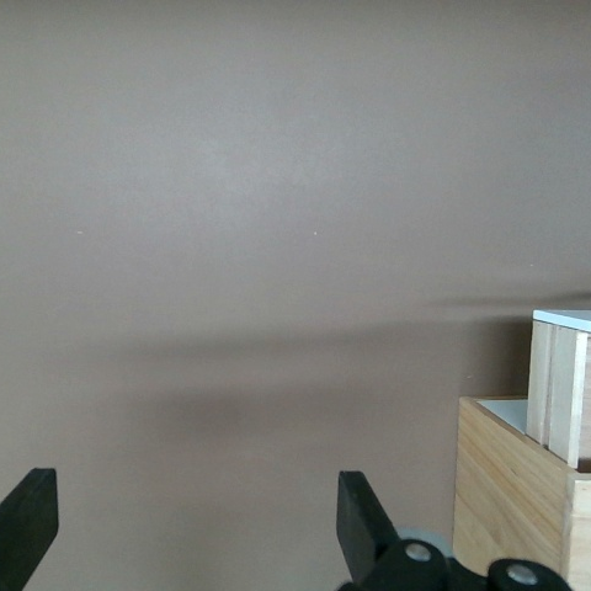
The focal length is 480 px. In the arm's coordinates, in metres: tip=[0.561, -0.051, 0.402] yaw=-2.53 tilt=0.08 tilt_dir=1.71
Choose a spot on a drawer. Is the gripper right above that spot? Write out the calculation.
Drawer: at (575, 389)
Where the gripper would land: (232, 299)
Offset right in the picture ≈ 0.300 m
Offset up in the picture ≈ -0.060 m
Picture right, in the arm's axes = (cos(yaw), sin(yaw)) = (cos(-2.53), sin(-2.53)) = (-0.819, -0.574)
Picture up, in the arm's axes = (-sin(yaw), cos(yaw)) = (0.574, -0.819)
Move = offset right × picture right + offset up × picture up = 0.300 × (-0.819, -0.574) + (-0.060) × (0.574, -0.819) = (-0.280, -0.123) m
Goal = tip + move = (0.561, -0.051) + (-0.280, -0.123) = (0.281, -0.174) m
Length of the move = √((-0.280)² + (-0.123)²) = 0.306 m
Lined up (within 0.02 m)? 0.306 ≥ 0.02, so no
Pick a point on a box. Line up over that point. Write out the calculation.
Box: at (514, 493)
Where the gripper would land: (232, 299)
Offset right in the picture ≈ 0.275 m
Offset up in the picture ≈ -0.179 m
Picture right, in the arm's axes = (cos(yaw), sin(yaw)) = (cos(-2.53), sin(-2.53)) = (-0.819, -0.574)
Picture up, in the arm's axes = (-sin(yaw), cos(yaw)) = (0.574, -0.819)
Move = offset right × picture right + offset up × picture up = 0.275 × (-0.819, -0.574) + (-0.179) × (0.574, -0.819) = (-0.328, -0.011) m
Goal = tip + move = (0.561, -0.051) + (-0.328, -0.011) = (0.233, -0.062) m
Length of the move = √((-0.328)² + (-0.011)²) = 0.328 m
Lined up before moving (within 0.02 m)? 0.328 ≥ 0.02, so no
